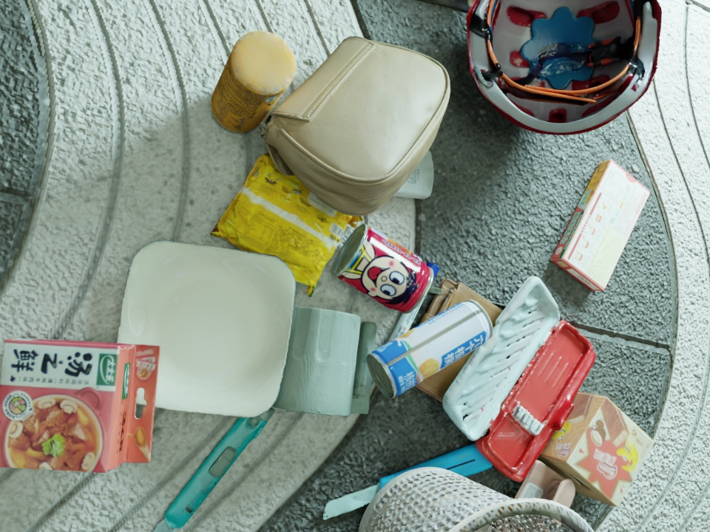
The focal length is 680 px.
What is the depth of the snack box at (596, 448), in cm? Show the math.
Endpoints: (625, 414), (577, 492)
Real size: about 11.1 cm
Apparent size = sqrt((625 - 577)^2 + (492 - 414)^2) = 92 px
Distance = focal length * real size / apparent size = 680 * 11.1 / 92 = 82.0 cm
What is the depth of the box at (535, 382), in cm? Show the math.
Endpoints: (568, 321), (475, 447)
Real size: about 18.4 cm
Apparent size = sqrt((568 - 475)^2 + (447 - 321)^2) = 157 px
Distance = focal length * real size / apparent size = 680 * 18.4 / 157 = 79.7 cm
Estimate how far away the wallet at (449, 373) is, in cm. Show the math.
Endpoints: (475, 291), (417, 389)
Real size: about 13.1 cm
Apparent size = sqrt((475 - 417)^2 + (389 - 291)^2) = 114 px
Distance = focal length * real size / apparent size = 680 * 13.1 / 114 = 78.1 cm
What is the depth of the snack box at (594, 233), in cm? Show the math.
Endpoints: (627, 171), (575, 278)
Real size: about 15.4 cm
Apparent size = sqrt((627 - 575)^2 + (278 - 171)^2) = 119 px
Distance = focal length * real size / apparent size = 680 * 15.4 / 119 = 88.0 cm
